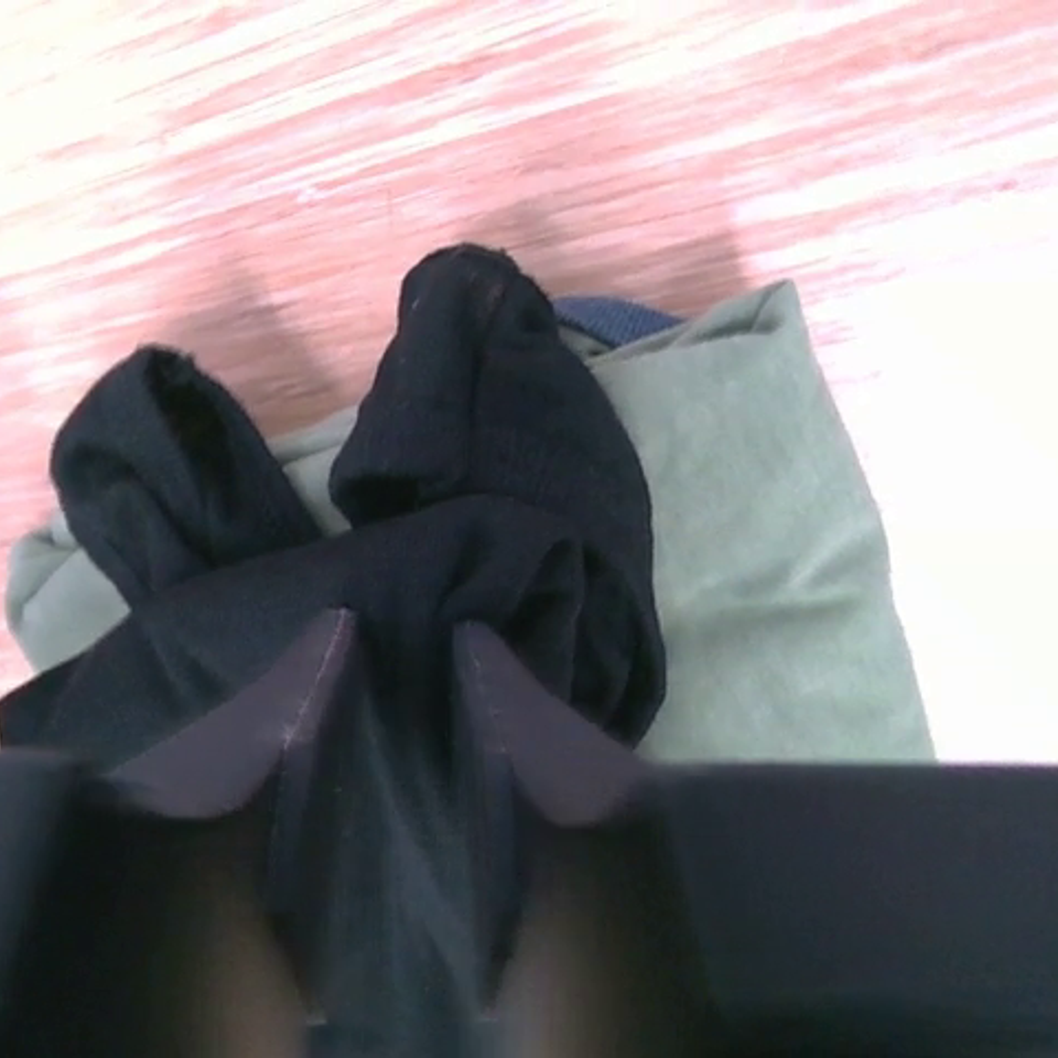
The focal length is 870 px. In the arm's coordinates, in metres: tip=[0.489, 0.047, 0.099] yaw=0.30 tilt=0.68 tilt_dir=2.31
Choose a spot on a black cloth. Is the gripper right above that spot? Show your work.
Black cloth: pixel (457, 508)
Spot straight below the gripper: (399, 631)
Error right in the image ~ 0.009 m
Error up in the image ~ 0.021 m
Image right, in the arm's axes = (cos(yaw), sin(yaw)) = (cos(0.30), sin(0.30)) = (0.955, 0.296)
Image up, in the arm's axes = (-sin(yaw), cos(yaw)) = (-0.296, 0.955)
Move = error right * image right + error up * image up = 0.009 * (0.955, 0.296) + 0.021 * (-0.296, 0.955) = (0.002, 0.023) m
Target = tip + move = (0.489, 0.047) + (0.002, 0.023) = (0.491, 0.070) m
Distance to move = sqrt(0.002**2 + 0.023**2) = 0.023 m
Lined up (within 0.02 m)? 0.023 >= 0.02, so no
